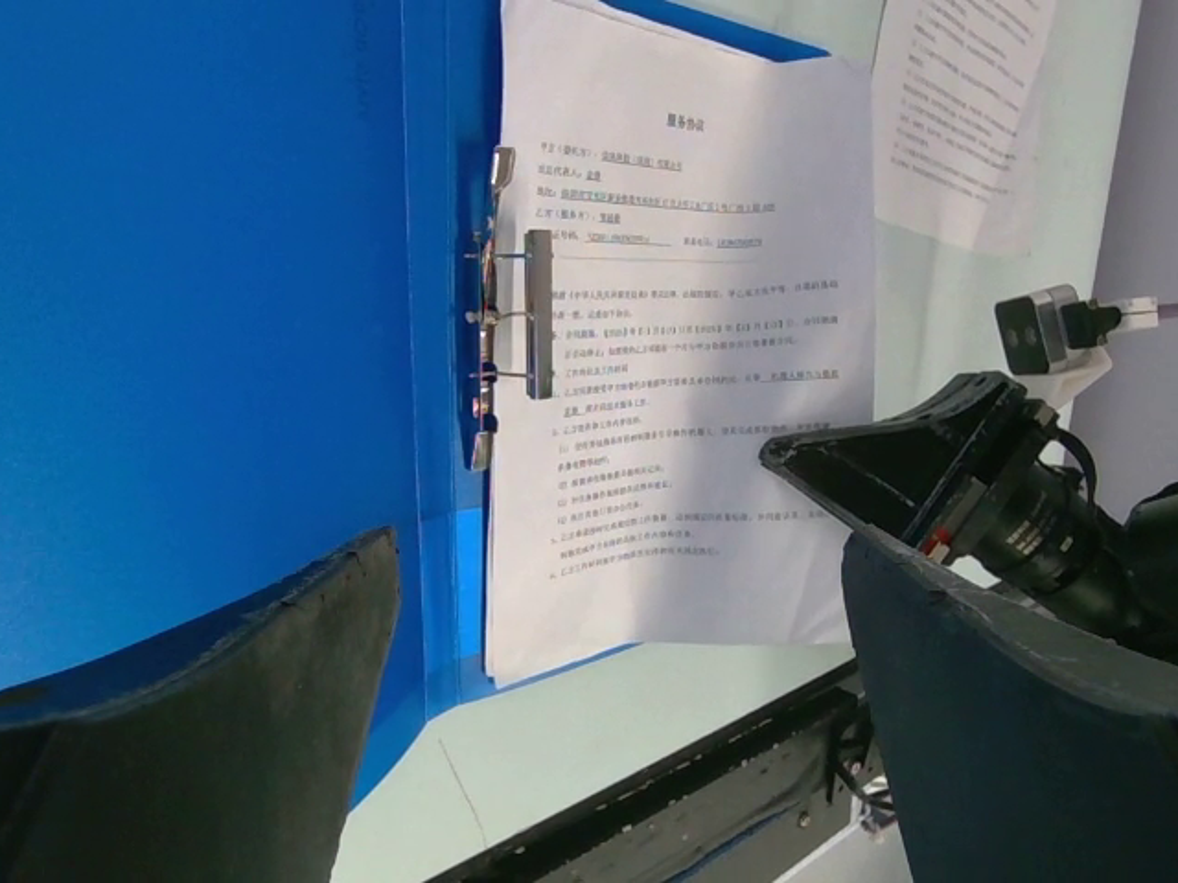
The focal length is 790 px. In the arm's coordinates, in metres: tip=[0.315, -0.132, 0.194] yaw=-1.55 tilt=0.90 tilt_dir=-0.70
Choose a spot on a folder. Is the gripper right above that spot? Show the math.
Folder: at (116, 313)
Where the gripper would land: (296, 404)
Gap right in the image ~ -0.051 m
Gap up in the image ~ 0.035 m
Image right, in the arm's axes = (cos(yaw), sin(yaw)) = (cos(-1.55), sin(-1.55)) = (0.021, -1.000)
Image up, in the arm's axes = (-sin(yaw), cos(yaw)) = (1.000, 0.021)
Move = gap right * image right + gap up * image up = -0.051 * (0.021, -1.000) + 0.035 * (1.000, 0.021) = (0.034, 0.052) m
Goal = tip + move = (0.315, -0.132) + (0.034, 0.052) = (0.349, -0.080) m
Distance to move = sqrt(0.034**2 + 0.052**2) = 0.062 m
Lined up (within 0.02 m)? 0.062 >= 0.02, so no
